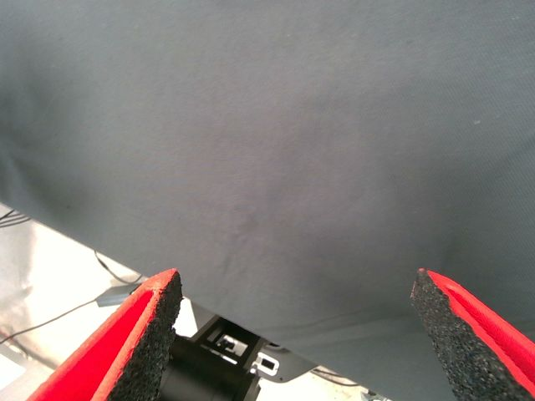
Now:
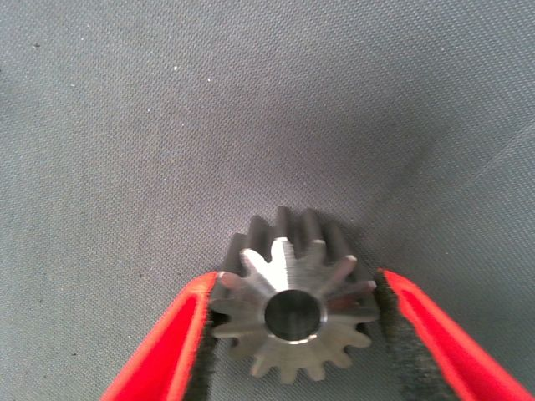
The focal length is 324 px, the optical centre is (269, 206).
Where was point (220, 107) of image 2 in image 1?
out of view
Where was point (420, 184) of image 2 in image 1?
out of view
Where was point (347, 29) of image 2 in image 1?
out of view
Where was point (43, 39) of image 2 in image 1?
out of view
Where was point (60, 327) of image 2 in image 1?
[405, 16]
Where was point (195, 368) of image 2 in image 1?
on the gripper
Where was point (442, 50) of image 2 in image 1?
out of view
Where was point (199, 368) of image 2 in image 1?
on the gripper
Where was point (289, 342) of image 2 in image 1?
out of view
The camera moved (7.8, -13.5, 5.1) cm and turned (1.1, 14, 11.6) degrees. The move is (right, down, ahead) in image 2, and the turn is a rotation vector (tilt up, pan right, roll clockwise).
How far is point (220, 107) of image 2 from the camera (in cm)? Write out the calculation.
In image 1: out of view, so can't triangulate
Depth ≈ 8.9 cm
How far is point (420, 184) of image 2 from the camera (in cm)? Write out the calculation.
In image 1: out of view, so can't triangulate
Depth ≈ 9.4 cm
